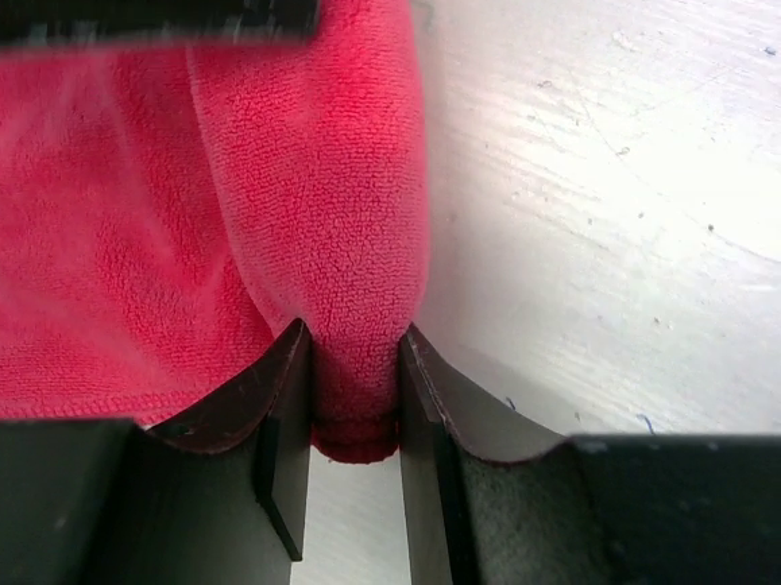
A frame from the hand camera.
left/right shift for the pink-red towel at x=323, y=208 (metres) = left by 0.008
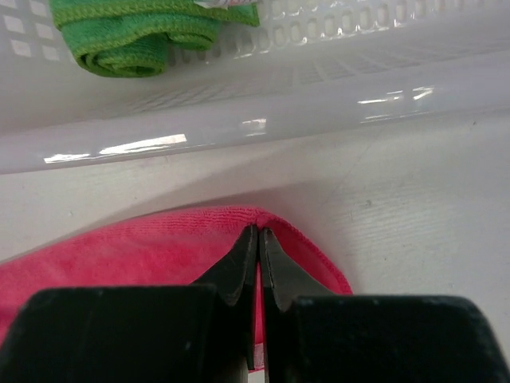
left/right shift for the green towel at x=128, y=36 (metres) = left by 0.055
